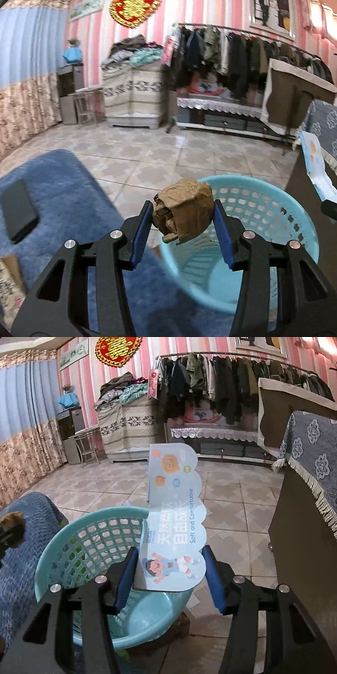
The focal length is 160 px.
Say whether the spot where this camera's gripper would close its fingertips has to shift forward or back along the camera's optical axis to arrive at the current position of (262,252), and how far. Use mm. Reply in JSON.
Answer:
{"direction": "back", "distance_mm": 75}

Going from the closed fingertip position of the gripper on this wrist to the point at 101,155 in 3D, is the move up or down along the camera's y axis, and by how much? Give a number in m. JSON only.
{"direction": "up", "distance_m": 0.151}

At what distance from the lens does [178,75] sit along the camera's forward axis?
1471 mm

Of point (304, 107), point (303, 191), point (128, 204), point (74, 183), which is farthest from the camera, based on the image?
point (304, 107)

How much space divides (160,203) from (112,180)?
3.513ft

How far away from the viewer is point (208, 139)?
5.717ft

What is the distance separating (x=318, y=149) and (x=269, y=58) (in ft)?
5.321

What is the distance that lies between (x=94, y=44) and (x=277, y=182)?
3103 millimetres

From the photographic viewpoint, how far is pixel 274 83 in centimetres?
117.1

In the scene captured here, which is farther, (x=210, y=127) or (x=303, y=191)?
(x=210, y=127)

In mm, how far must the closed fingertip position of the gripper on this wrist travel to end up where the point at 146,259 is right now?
97

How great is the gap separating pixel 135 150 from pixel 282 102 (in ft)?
5.240

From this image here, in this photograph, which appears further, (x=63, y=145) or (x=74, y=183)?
(x=63, y=145)

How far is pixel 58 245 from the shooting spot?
16.4cm

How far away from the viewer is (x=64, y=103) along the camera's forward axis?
2153mm

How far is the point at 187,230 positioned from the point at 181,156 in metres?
1.308

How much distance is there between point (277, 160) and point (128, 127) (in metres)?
1.840

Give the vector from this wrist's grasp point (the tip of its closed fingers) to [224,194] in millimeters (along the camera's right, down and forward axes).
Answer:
(102, 21, 175)

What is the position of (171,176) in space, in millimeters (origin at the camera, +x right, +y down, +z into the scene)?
(19, 55, 1156)

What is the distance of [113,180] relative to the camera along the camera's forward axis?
1.104m

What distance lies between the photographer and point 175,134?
1837mm

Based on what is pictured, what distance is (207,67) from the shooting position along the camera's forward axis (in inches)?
61.13

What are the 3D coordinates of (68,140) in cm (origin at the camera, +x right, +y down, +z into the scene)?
(-129.5, -34.9, 174.8)

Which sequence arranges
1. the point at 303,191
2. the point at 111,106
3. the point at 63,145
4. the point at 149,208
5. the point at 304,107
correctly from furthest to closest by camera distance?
the point at 111,106 → the point at 63,145 → the point at 304,107 → the point at 303,191 → the point at 149,208

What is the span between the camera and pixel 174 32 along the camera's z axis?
1.309m

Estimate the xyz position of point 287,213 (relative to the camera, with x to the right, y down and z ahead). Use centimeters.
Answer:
(22.7, 9.0, 23.9)

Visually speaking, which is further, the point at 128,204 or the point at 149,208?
the point at 128,204
